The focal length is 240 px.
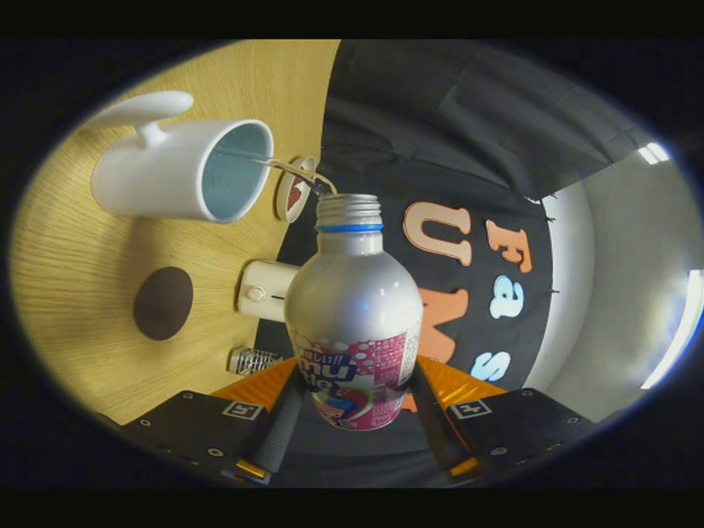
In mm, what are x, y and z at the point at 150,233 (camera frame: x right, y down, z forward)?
(-186, -35, 162)

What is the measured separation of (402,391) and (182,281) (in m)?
0.258

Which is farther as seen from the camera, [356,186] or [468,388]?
[356,186]

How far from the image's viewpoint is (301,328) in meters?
0.098

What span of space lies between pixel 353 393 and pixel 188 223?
0.251m

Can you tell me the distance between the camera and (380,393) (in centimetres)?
10.4

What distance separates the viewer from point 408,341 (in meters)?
0.102

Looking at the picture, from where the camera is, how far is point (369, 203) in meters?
0.099

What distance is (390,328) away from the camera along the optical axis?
94 millimetres

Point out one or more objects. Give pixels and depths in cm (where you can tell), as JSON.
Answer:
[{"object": "wooden table", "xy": [74, 257]}, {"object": "white cup", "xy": [169, 176]}, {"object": "silver bottle", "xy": [352, 301], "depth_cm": 9.2}, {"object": "round dark brown coaster", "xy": [163, 303], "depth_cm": 19.7}, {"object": "handle", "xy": [143, 111]}]

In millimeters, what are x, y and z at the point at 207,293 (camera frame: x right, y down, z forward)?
(-208, 47, 298)

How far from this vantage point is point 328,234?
0.101 meters

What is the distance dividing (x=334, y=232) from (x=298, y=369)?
91 millimetres

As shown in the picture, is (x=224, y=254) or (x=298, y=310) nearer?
(x=298, y=310)

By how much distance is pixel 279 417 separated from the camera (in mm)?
77

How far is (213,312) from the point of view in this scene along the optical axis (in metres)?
0.325

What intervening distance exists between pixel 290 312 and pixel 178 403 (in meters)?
0.071
